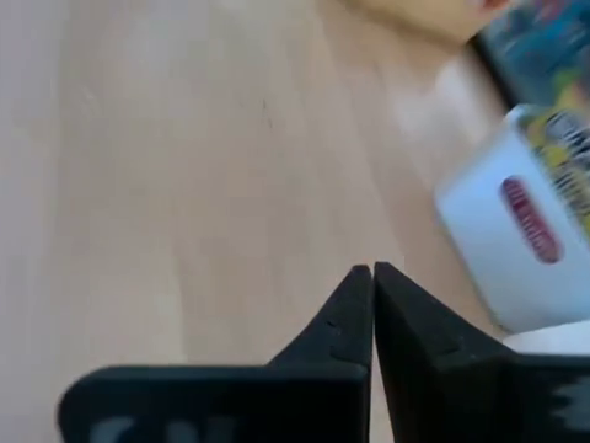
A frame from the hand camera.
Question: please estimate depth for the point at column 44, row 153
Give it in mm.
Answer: 186 millimetres.

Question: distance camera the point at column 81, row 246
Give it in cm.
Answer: 17.4 centimetres.

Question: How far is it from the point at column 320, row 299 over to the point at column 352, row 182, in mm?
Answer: 96 millimetres.

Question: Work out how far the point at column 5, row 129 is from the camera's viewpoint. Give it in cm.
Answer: 18.3 centimetres.

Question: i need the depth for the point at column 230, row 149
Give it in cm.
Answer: 24.0 centimetres.

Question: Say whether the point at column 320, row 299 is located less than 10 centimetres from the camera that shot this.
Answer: No.

